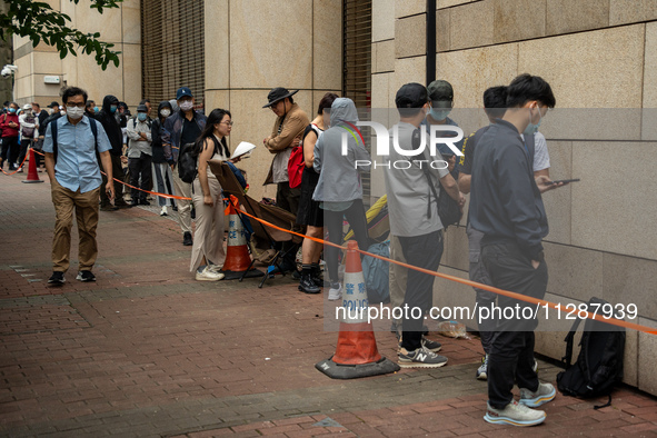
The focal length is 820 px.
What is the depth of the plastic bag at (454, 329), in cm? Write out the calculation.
Opposite edges: (438, 324), (469, 339)
True size ~ 29.0 cm
Size in pixels = sqrt((469 - 438)**2 + (339 - 324)**2) = 34 px
Distance = focal length * true size / size in pixels = 820 * 29.0 / 34 = 699.4 cm
